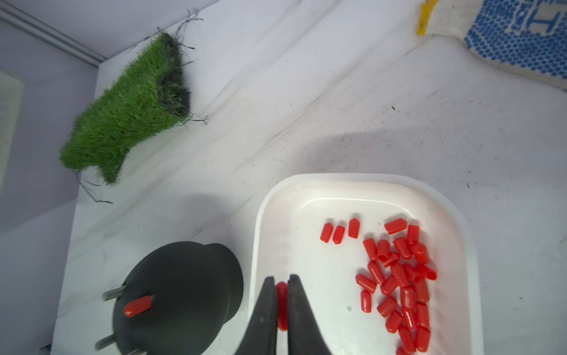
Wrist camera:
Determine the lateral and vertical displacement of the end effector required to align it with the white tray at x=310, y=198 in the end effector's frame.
1.4 in right; 1.7 in down
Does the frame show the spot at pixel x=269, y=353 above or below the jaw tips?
below
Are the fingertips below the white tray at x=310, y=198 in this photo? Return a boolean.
true
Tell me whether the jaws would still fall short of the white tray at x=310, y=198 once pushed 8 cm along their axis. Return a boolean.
true
